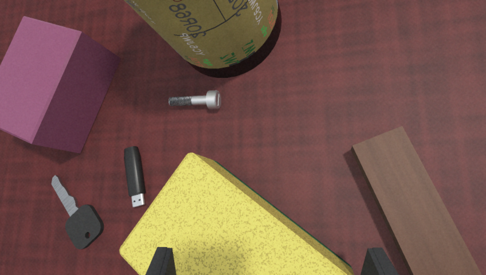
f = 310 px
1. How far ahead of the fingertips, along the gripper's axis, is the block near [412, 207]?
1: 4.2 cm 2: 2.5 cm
2
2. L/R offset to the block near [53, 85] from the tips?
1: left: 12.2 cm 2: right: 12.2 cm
1
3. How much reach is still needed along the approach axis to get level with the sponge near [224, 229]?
1.8 cm.
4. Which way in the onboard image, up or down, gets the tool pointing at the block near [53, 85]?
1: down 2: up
2
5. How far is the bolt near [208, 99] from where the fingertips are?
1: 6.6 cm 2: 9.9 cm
2
